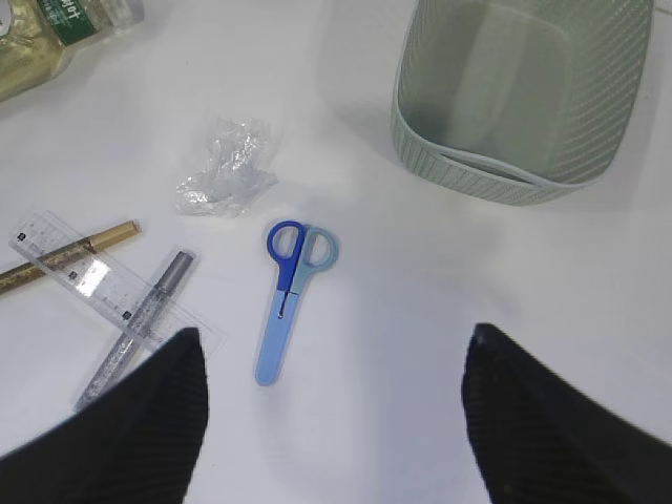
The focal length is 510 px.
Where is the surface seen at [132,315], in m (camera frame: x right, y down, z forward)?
(-0.148, 0.060, 0.375)

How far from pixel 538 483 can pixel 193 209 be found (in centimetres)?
36.3

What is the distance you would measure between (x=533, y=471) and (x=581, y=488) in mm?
17

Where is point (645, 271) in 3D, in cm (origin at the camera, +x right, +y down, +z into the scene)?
(23.8, 3.0, 40.2)

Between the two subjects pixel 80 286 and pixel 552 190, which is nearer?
pixel 552 190

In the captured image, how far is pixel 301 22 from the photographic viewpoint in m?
0.454

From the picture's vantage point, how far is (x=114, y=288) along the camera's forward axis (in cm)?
38.2

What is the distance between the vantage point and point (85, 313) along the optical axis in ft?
1.275

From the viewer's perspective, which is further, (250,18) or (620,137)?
(250,18)

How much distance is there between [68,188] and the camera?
413mm

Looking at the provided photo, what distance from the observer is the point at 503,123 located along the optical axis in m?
0.431

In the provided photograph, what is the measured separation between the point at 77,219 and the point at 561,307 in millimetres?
380

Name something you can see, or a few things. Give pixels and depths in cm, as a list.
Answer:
- blue scissors [290, 294]: 38.8 cm

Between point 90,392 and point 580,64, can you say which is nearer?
point 90,392

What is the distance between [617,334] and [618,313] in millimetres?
16

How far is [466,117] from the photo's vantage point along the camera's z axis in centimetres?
43.2

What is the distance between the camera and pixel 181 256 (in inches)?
15.33

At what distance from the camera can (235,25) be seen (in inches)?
17.80
